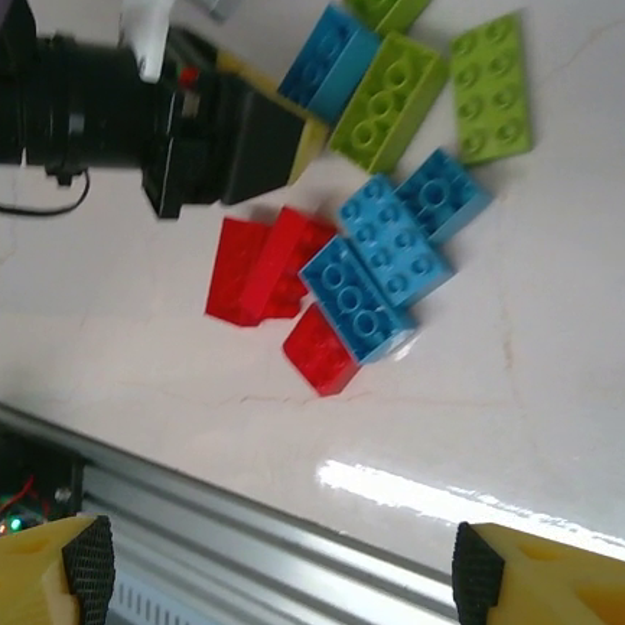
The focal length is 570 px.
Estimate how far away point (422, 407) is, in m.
0.299
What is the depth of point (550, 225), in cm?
25.9
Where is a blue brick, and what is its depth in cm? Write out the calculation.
Location: (370, 326)
Endpoints: (315, 257), (394, 350)
Span in the image = √((394 − 315)² + (350 − 257)²) = 122 px
True span ≈ 6.7 cm
Depth = focal length × true span / span in the image = 570 × 6.7 / 122 = 31.3 cm
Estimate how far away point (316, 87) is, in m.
0.297
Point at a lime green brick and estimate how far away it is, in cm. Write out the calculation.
Location: (404, 78)
Endpoints: (357, 87), (421, 122)
Span in the image = √((421 − 357)² + (122 − 87)²) = 73 px
True span ≈ 3.8 cm
Depth = focal length × true span / span in the image = 570 × 3.8 / 73 = 29.7 cm
